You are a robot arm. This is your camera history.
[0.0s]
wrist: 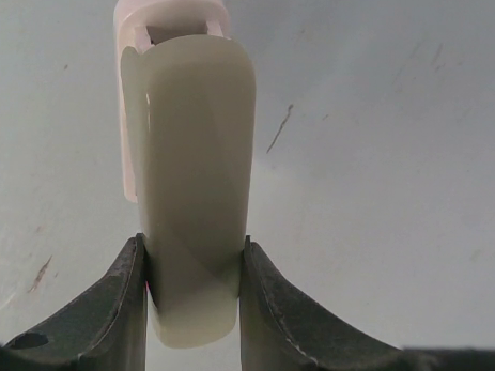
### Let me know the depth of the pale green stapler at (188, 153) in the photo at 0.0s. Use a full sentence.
The camera sees the pale green stapler at (188, 153) in the photo at 0.0s at a depth of 10.9 centimetres.

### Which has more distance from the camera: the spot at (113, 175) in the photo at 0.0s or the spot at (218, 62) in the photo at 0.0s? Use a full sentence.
Of the pair the spot at (218, 62) in the photo at 0.0s and the spot at (113, 175) in the photo at 0.0s, the one farther out is the spot at (113, 175) in the photo at 0.0s.

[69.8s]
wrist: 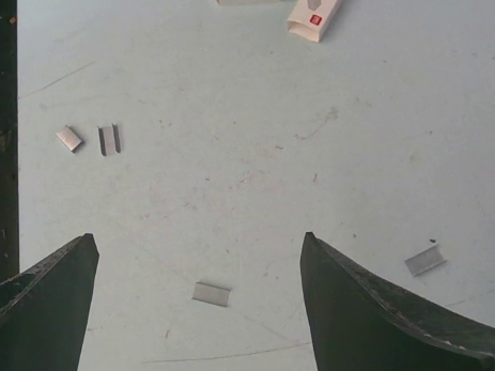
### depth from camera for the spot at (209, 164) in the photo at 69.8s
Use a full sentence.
The scene depth at the spot at (209, 164) in the photo at 69.8s is 37.3 centimetres.

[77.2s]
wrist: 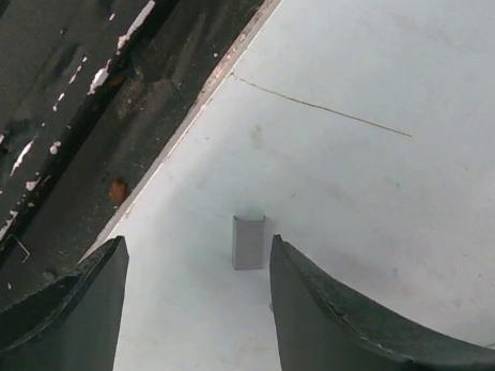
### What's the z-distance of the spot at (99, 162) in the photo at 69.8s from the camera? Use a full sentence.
The camera's distance to the spot at (99, 162) in the photo at 69.8s comes out to 37.5 centimetres.

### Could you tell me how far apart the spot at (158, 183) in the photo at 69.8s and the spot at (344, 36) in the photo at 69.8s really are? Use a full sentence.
The actual distance between the spot at (158, 183) in the photo at 69.8s and the spot at (344, 36) in the photo at 69.8s is close to 20.2 centimetres.

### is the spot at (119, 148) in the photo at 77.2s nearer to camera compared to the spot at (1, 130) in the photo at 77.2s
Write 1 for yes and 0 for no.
0

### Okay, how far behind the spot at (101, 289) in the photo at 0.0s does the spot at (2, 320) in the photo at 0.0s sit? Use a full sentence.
The distance from the camera to the spot at (2, 320) in the photo at 0.0s exceeds that to the spot at (101, 289) in the photo at 0.0s by 13.2 centimetres.

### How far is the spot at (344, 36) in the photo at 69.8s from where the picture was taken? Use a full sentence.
The camera is separated from the spot at (344, 36) in the photo at 69.8s by 40.5 centimetres.

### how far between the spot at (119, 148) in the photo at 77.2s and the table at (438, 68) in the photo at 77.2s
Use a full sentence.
The direct distance between the spot at (119, 148) in the photo at 77.2s and the table at (438, 68) in the photo at 77.2s works out to 12.9 centimetres.

